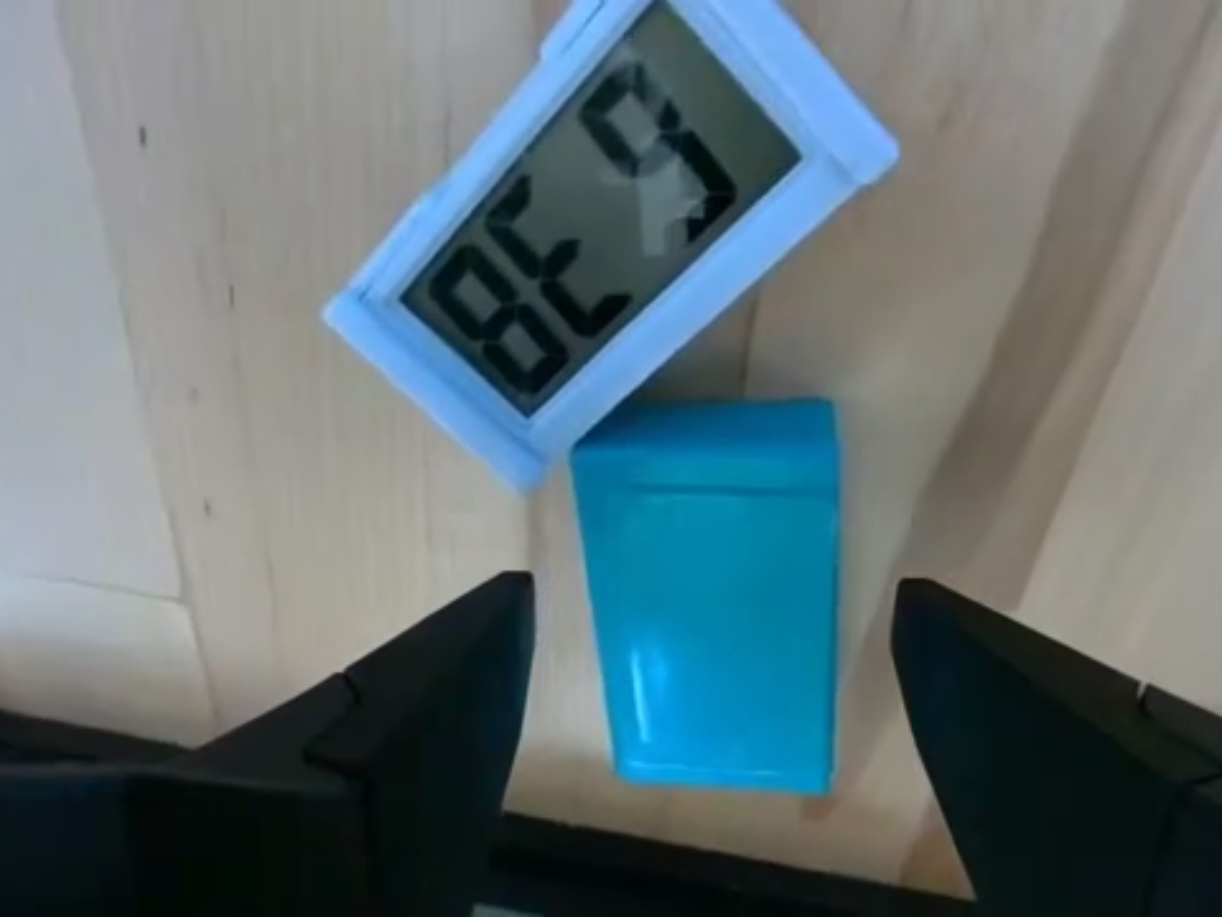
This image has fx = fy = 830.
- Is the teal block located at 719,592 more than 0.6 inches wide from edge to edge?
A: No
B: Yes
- B
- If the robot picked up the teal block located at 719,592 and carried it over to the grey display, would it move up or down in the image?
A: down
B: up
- B
